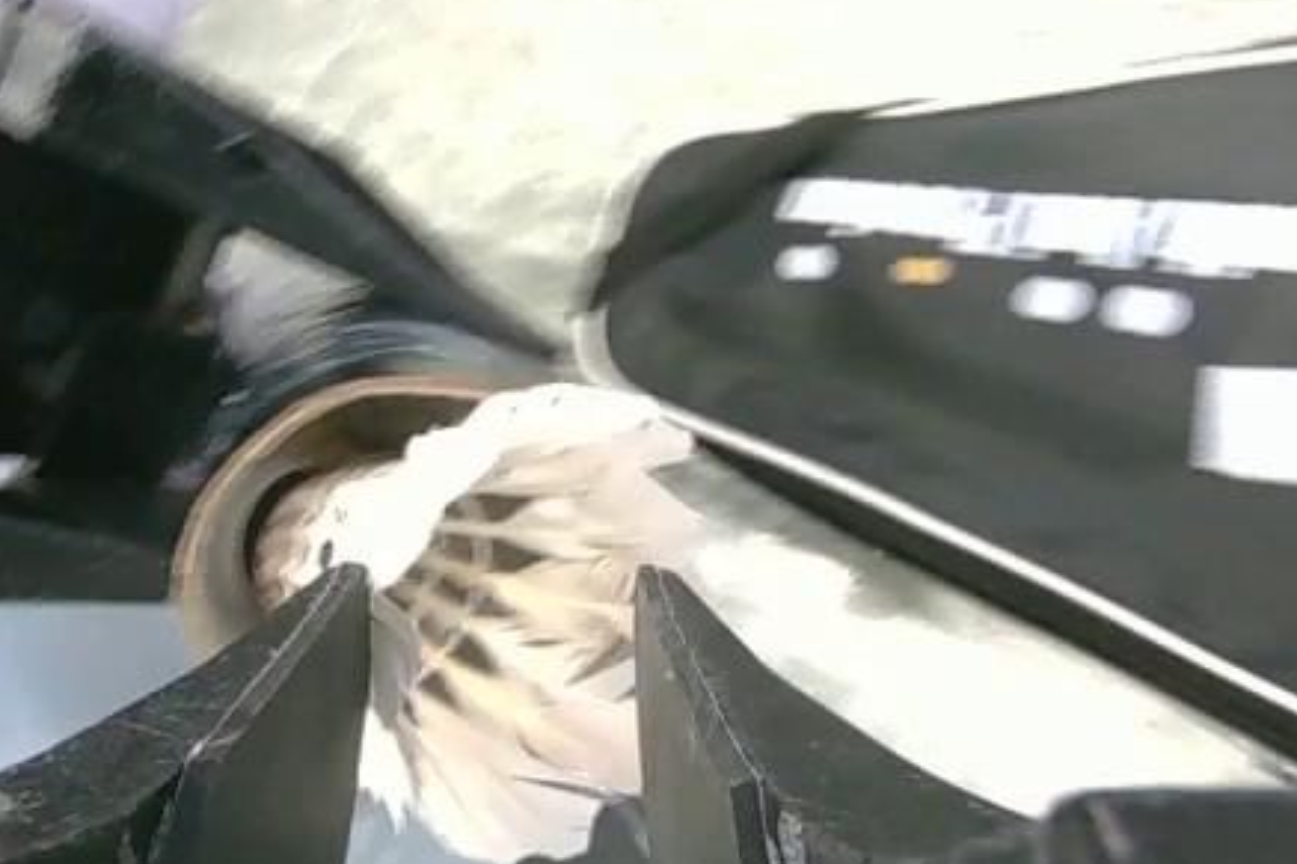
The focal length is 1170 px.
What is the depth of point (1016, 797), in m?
0.33
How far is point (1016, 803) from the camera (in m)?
0.33
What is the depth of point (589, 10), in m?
0.49
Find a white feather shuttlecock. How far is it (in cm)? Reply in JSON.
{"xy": [511, 527], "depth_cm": 17.2}
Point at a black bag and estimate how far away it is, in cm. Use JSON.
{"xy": [1114, 351], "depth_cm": 29.9}
